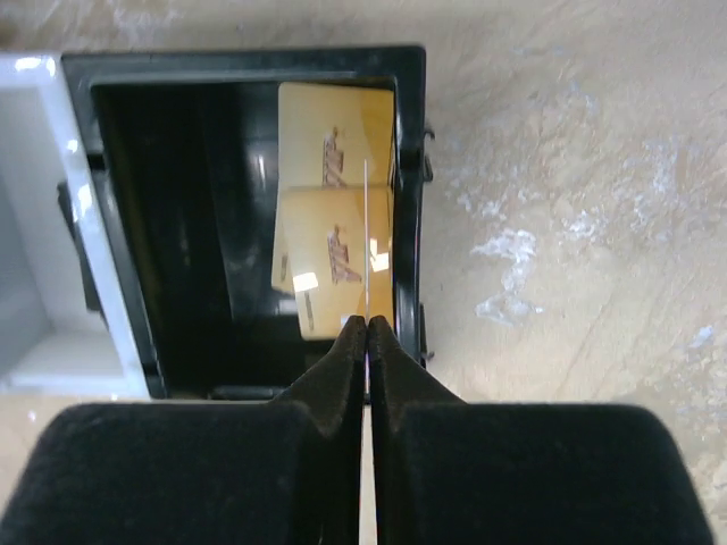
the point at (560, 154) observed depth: 22 cm
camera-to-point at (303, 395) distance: 8 cm
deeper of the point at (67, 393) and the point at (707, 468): The point at (707, 468)
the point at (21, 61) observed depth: 15 cm
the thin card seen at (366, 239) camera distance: 23 cm
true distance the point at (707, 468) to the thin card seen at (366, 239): 27 cm
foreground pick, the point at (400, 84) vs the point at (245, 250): The point at (400, 84)
